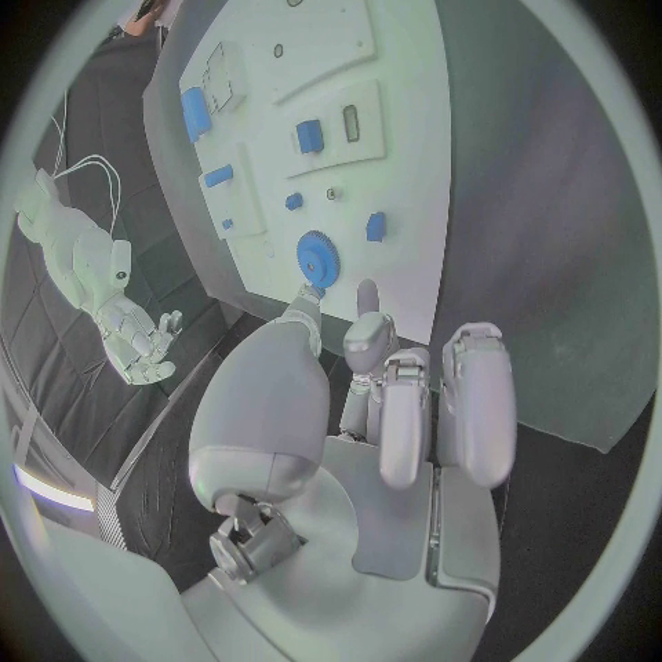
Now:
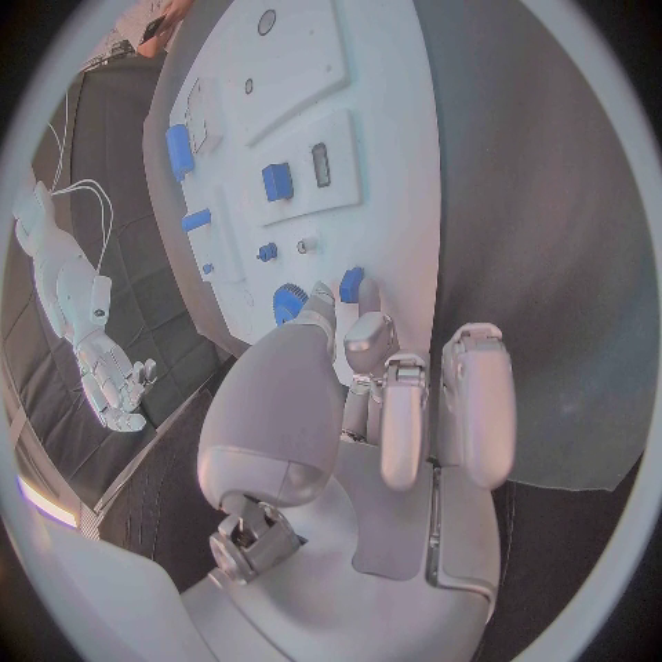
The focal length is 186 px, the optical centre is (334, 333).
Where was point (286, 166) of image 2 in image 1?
[317, 122]
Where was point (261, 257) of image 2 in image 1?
[288, 206]
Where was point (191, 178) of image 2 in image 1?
[206, 138]
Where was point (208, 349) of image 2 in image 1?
[217, 314]
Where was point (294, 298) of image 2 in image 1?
[319, 243]
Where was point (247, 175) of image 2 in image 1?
[274, 131]
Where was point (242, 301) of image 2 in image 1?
[261, 253]
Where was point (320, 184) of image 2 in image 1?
[350, 139]
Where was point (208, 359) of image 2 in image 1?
[217, 324]
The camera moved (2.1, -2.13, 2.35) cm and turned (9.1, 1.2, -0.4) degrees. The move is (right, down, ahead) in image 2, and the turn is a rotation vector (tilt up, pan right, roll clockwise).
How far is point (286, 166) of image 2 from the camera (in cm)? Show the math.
Same point in image 1: (317, 122)
Lens distortion: too large to triangulate
Estimated depth ≈ 12.0 cm
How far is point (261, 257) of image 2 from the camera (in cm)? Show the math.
Same point in image 1: (288, 206)
Lens distortion: too large to triangulate
Estimated depth ≈ 17.6 cm
